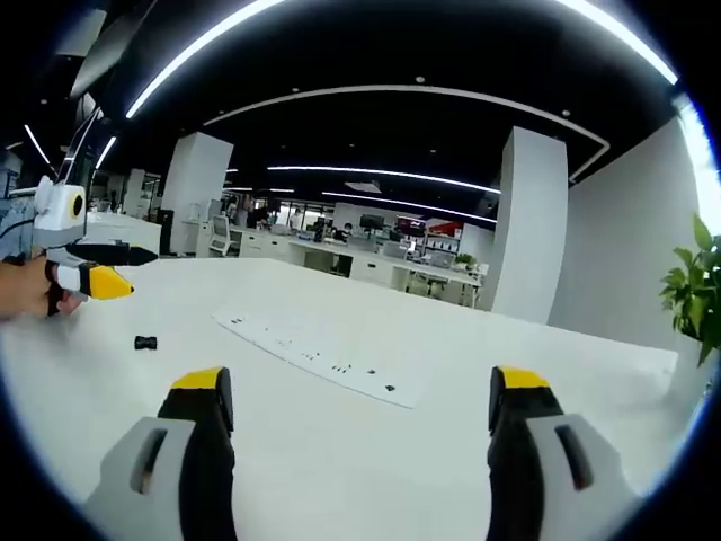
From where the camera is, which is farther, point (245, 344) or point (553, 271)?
point (553, 271)

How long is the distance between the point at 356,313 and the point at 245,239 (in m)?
2.863

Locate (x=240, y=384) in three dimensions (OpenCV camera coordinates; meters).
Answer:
(-0.108, 0.105, 0.178)

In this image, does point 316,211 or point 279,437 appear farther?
point 316,211

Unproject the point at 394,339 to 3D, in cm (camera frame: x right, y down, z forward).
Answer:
(5.5, 10.9, 35.8)

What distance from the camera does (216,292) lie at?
39.4 centimetres

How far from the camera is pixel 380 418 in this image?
176mm

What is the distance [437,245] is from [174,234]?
5.132 m

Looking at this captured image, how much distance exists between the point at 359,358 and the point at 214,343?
0.179m

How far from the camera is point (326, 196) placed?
488.3 cm

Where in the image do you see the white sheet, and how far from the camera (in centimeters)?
(321, 358), 26.1 centimeters

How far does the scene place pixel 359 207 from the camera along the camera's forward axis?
4.799m

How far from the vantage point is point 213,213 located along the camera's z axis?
130.92 inches

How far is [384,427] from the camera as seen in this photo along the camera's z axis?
0.164m

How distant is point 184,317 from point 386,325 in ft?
1.107

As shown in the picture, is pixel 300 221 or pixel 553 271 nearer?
pixel 553 271

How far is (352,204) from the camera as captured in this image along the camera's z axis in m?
4.832

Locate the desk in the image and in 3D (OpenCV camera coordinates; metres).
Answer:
(371, 451), at (0.009, 0.132, 0.136)

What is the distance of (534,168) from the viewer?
194.3 centimetres
